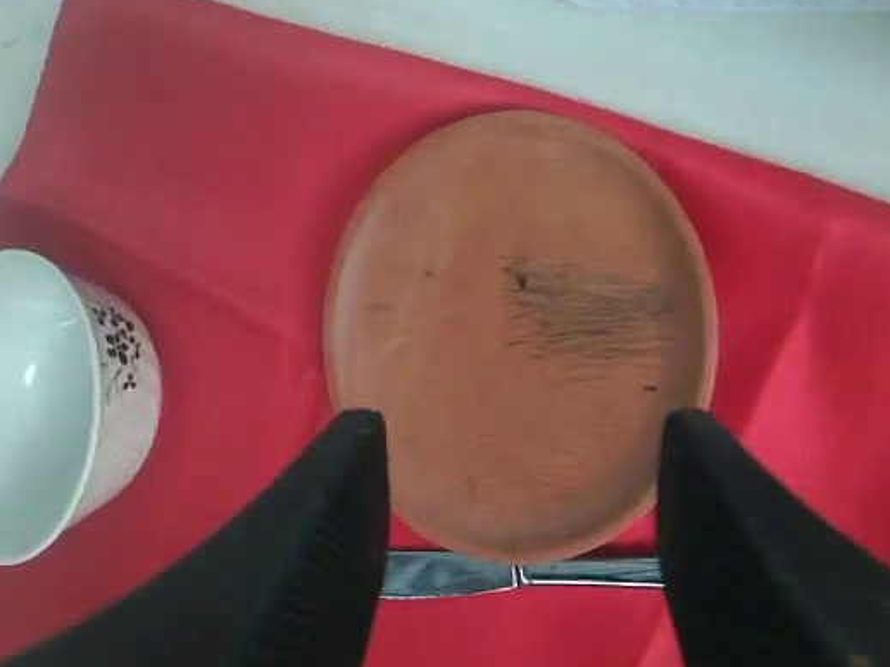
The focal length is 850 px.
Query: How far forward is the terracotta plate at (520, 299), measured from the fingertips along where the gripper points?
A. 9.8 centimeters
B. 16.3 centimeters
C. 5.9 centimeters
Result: B
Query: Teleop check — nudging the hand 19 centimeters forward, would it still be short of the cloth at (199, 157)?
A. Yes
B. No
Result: A
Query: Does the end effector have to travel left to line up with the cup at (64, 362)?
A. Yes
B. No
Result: A
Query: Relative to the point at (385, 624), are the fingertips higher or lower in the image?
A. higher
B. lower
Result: A
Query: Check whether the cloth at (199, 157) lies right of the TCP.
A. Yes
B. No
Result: B
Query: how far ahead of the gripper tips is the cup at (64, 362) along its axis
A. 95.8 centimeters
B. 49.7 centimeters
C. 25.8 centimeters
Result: C
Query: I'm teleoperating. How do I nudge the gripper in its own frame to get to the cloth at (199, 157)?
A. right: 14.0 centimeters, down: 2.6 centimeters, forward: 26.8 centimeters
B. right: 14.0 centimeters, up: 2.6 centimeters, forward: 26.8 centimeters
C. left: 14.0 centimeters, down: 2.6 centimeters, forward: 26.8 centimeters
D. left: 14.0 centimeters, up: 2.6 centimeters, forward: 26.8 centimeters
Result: C
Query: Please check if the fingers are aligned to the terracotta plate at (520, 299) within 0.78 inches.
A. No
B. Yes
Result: A
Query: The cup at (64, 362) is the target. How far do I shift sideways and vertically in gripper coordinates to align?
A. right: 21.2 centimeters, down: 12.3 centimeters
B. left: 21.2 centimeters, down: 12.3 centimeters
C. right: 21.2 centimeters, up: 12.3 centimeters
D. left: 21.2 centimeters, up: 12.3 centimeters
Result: B
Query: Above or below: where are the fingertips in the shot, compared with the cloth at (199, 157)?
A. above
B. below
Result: B
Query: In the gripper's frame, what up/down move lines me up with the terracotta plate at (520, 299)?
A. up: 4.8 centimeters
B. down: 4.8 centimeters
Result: B
